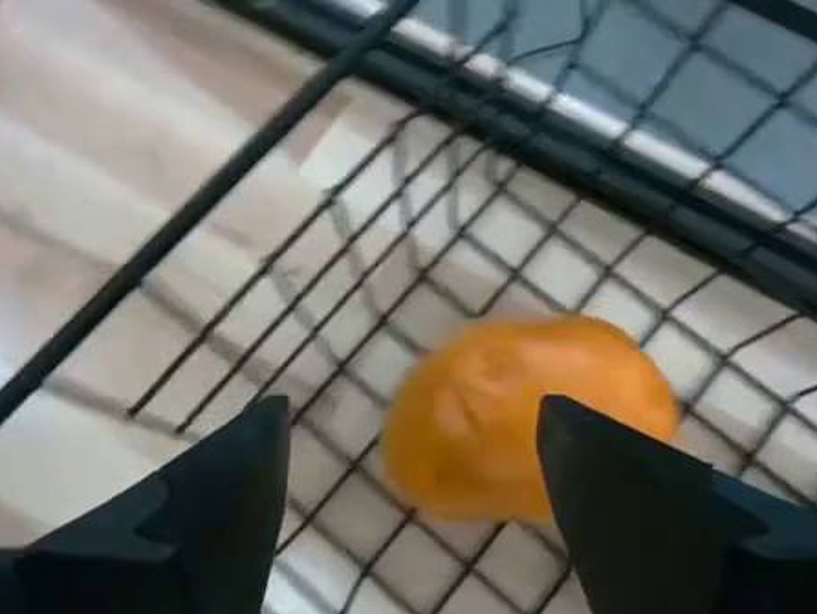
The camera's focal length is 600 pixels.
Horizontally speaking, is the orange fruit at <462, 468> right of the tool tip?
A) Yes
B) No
A) Yes
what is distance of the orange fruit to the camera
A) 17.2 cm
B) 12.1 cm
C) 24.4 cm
A) 17.2 cm
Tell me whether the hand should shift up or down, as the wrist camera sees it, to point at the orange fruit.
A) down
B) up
A) down
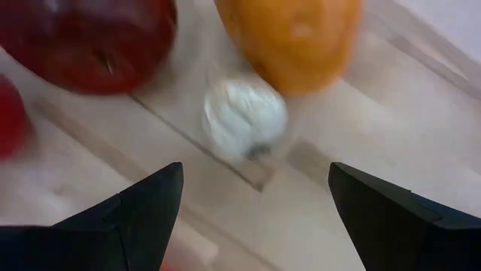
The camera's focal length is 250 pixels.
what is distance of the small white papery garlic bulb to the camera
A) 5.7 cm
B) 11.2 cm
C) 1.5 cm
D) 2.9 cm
B) 11.2 cm
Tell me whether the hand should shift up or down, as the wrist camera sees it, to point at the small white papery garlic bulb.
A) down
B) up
B) up
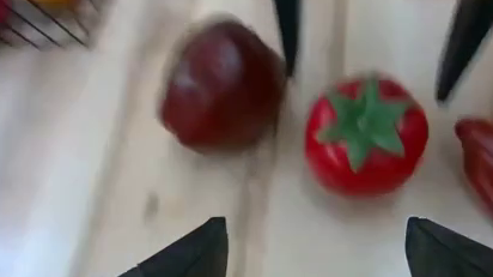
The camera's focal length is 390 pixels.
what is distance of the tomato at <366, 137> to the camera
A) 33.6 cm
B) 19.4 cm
B) 19.4 cm
